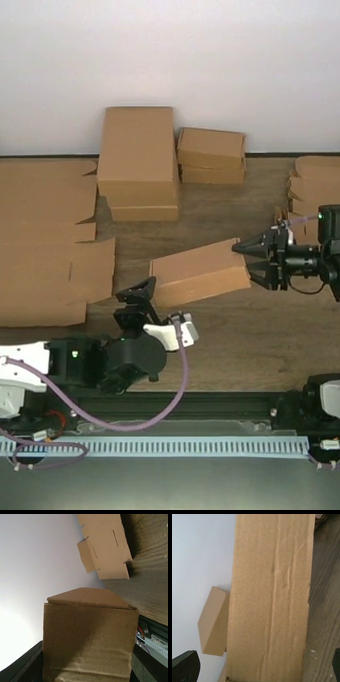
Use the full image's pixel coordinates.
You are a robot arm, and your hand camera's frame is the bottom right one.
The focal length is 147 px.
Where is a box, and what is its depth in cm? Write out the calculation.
Position in the image: (269, 600)
Edge pixels: (230, 595), (307, 600)
Apparent span = √((307 − 230)² + (600 − 595)²) = 77 px
Physical span ≈ 4.8 cm
Distance = focal length × physical span / apparent span = 147 × 4.8 / 77 = 9.2 cm
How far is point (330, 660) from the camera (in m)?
0.30
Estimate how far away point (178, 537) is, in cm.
55.9
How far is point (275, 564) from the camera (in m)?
0.09
